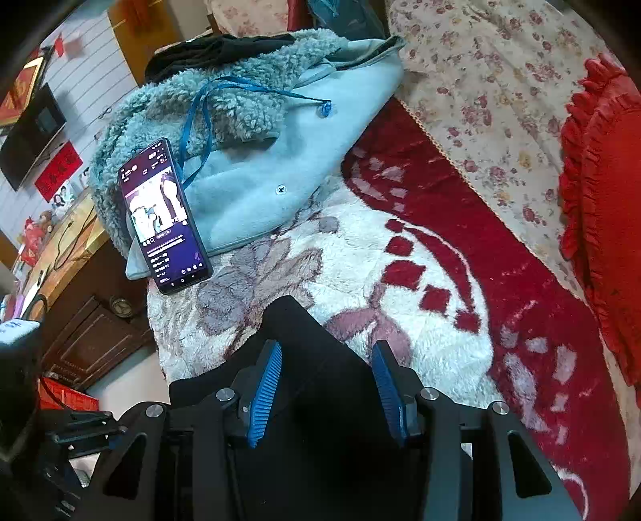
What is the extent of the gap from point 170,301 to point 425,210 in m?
0.293

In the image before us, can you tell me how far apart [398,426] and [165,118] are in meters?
0.340

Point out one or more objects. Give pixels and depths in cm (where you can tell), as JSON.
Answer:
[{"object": "pants", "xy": [296, 337], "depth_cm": 13.6}, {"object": "wooden cabinet", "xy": [88, 333]}, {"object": "lit phone", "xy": [165, 216], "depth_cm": 21.1}, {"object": "light blue fleece coat", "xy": [273, 160], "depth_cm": 24.2}]

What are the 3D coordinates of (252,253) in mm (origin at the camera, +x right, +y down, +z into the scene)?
(-69, -31, 238)

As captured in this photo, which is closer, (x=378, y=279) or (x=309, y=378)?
(x=309, y=378)

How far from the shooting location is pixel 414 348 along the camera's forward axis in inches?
5.90

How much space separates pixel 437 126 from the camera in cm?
29.6

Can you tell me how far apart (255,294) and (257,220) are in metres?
0.083

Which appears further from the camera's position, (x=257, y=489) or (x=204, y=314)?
(x=204, y=314)

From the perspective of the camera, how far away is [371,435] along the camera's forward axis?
0.105 m

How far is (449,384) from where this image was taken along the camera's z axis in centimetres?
12.8

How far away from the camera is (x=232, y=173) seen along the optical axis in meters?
0.234

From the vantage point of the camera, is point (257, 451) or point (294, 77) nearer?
point (257, 451)

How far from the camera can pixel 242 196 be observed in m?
0.244

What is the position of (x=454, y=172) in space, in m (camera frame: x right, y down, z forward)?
(0.159, -0.134, 0.244)

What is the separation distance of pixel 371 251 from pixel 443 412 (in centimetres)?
15.5

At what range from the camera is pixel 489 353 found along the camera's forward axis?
133 millimetres

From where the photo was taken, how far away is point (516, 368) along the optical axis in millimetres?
114
